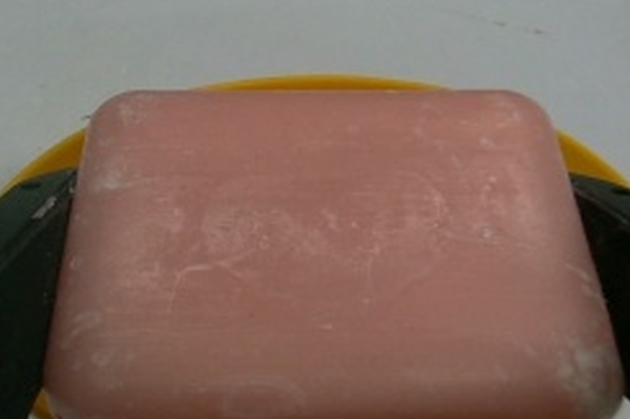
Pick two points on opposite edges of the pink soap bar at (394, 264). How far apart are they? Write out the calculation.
True size ≈ 7.2 cm
Endpoints: (65, 264), (592, 264)
Apparent size = 592 - 65 = 527 px
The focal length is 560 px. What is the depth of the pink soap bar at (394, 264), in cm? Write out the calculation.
Distance from the camera = focal length × true size / apparent size = 560 × 7.2 / 527 = 7.7 cm
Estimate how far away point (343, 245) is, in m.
0.075
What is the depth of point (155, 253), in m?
0.076
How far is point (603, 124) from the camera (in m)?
0.183
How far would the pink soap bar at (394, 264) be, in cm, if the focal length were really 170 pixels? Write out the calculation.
Distance from the camera = focal length × true size / apparent size = 170 × 7.2 / 527 = 2.3 cm
